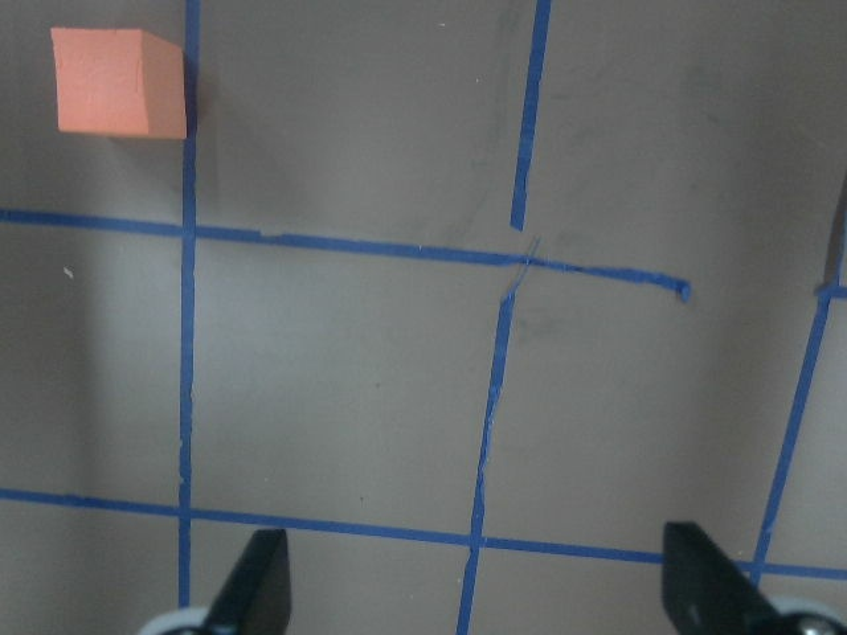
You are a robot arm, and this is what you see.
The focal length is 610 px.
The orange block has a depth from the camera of 0.383 m.
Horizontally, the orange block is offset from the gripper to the left.
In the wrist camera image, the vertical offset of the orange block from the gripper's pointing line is 0.186 m up.
